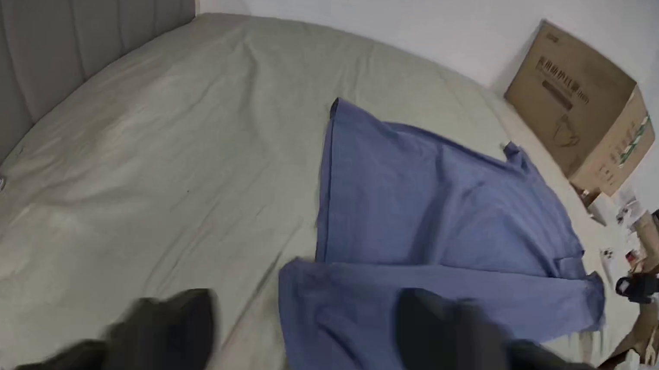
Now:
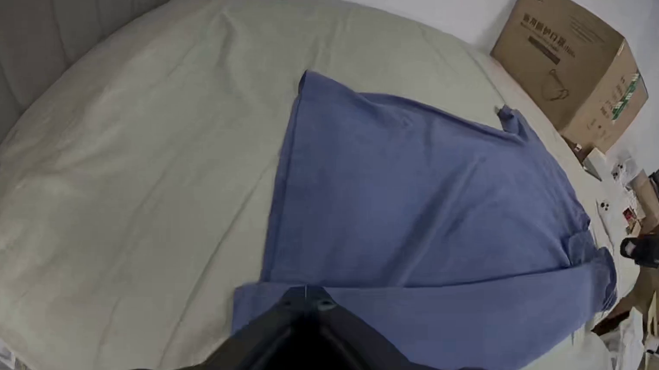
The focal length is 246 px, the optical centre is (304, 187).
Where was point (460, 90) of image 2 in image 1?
[477, 137]
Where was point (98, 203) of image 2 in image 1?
[115, 243]
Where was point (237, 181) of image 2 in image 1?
[266, 235]
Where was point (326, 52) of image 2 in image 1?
[351, 95]
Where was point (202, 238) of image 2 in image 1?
[231, 295]
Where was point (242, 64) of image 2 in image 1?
[268, 102]
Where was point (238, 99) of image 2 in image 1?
[266, 143]
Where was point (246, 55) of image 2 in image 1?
[272, 91]
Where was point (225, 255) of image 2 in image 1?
[255, 314]
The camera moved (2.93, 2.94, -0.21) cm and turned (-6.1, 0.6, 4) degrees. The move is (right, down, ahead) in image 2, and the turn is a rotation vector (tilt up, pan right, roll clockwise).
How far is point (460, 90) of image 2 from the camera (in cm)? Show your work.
In image 1: (477, 137)
Lens distortion: too large to triangulate
Estimated depth: about 45.4 cm
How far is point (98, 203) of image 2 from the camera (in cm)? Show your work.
In image 1: (115, 243)
Lens distortion: too large to triangulate
Estimated depth: about 18.8 cm
